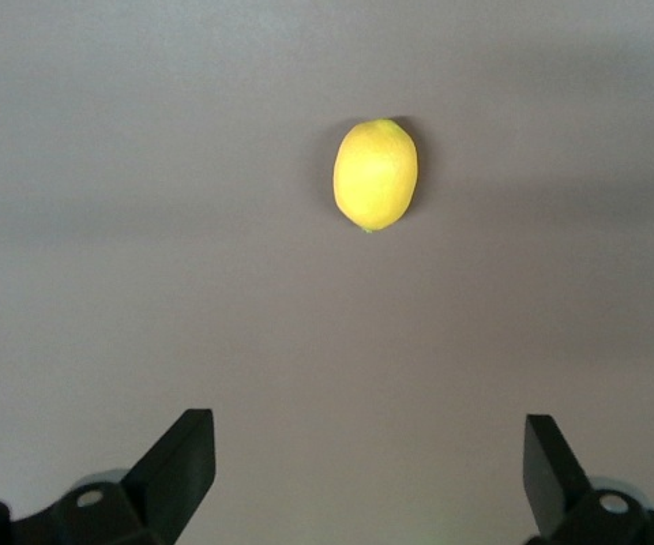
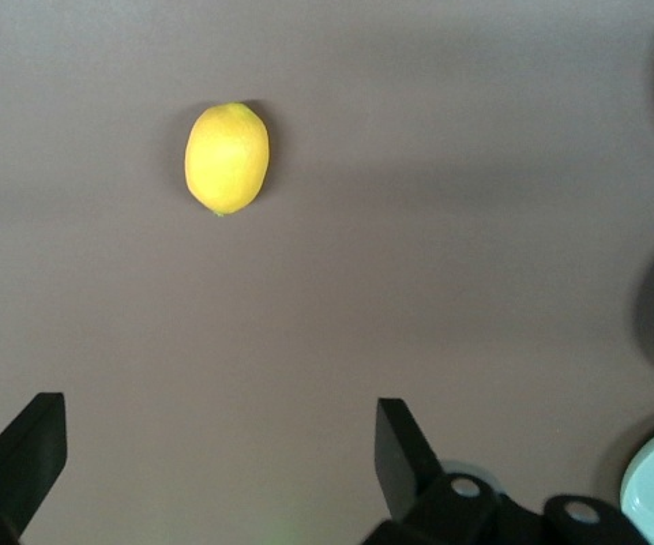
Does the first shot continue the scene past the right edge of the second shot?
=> no
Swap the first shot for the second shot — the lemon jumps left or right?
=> left
